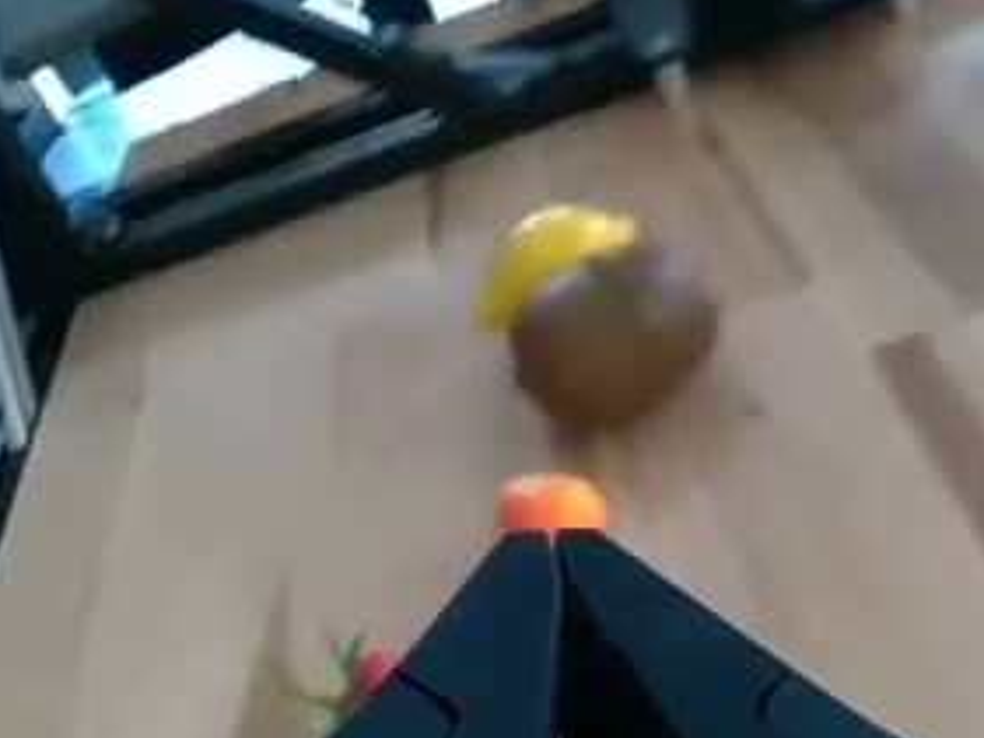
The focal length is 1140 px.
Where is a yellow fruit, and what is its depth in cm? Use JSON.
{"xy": [565, 232], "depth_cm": 38.3}
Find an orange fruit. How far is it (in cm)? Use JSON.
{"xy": [551, 501], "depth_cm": 30.7}
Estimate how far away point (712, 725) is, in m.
0.07
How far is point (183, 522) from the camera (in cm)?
40.1
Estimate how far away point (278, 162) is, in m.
0.58
